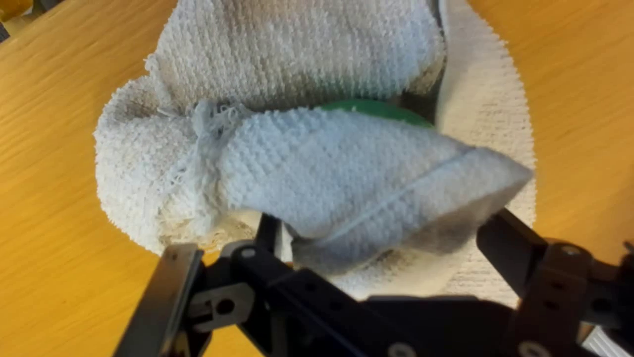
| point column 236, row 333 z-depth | 27 cm |
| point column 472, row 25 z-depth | 19 cm |
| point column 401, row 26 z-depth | 17 cm |
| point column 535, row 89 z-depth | 22 cm |
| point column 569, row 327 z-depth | 8 cm |
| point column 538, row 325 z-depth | 8 cm |
